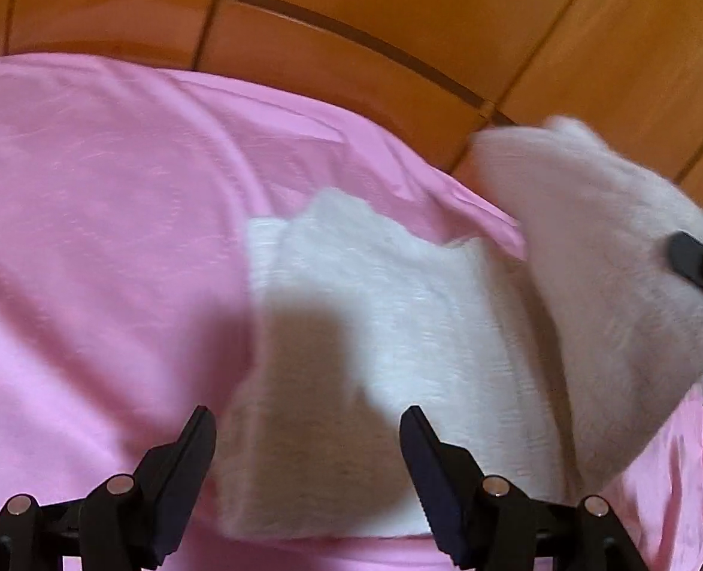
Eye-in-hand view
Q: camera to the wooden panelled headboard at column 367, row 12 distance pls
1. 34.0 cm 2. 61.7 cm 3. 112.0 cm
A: 1
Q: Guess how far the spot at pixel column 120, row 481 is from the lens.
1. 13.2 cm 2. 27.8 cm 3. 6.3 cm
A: 3
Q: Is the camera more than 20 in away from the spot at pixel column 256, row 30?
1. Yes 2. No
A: 2
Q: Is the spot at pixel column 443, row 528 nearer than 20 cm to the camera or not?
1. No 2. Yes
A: 2
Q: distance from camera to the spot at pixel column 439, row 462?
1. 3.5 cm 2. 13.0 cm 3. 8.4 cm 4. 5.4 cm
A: 3
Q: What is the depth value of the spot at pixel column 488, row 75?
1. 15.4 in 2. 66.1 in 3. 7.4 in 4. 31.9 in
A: 1
